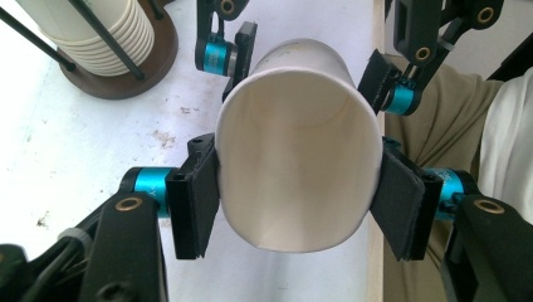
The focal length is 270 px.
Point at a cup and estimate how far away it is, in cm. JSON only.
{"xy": [298, 146], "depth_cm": 14.5}
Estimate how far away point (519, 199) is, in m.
0.25
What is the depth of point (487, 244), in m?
0.06
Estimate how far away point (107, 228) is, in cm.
6.0
